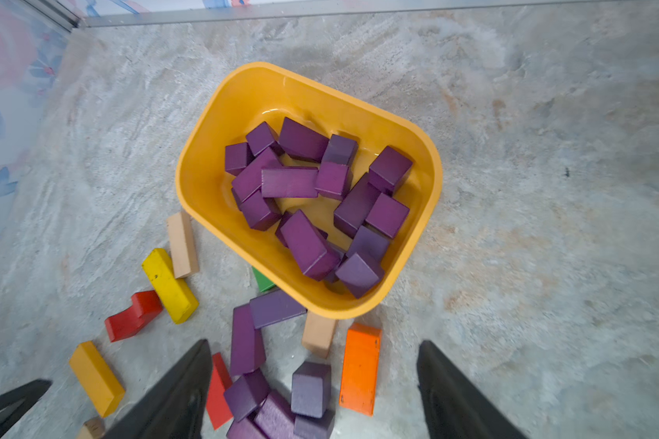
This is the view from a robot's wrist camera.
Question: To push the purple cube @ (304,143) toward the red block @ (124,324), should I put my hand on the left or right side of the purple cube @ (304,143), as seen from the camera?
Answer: right

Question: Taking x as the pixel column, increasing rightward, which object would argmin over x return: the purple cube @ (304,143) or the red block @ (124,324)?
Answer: the red block

